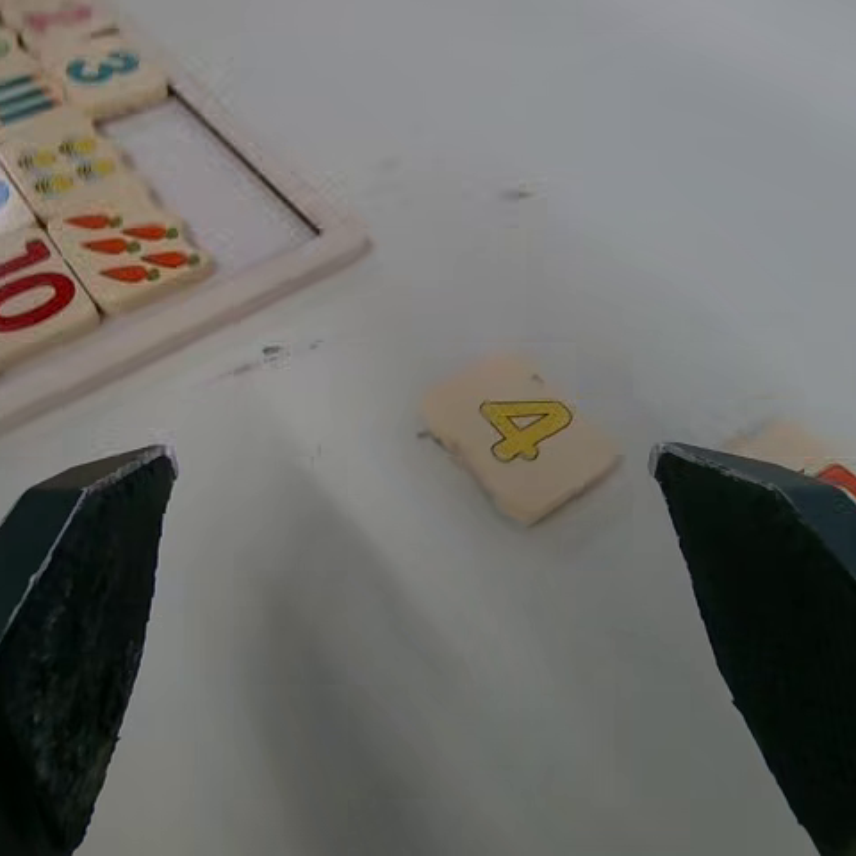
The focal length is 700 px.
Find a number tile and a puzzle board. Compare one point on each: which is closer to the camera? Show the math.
Number tile: pixel (519, 437), depth ≈ 14.3 cm
Puzzle board: pixel (20, 209), depth ≈ 17.2 cm
Comparison: 14.3 < 17.2
Closer: number tile
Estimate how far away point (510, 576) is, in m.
0.13
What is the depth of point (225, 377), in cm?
15.2
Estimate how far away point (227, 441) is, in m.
0.14
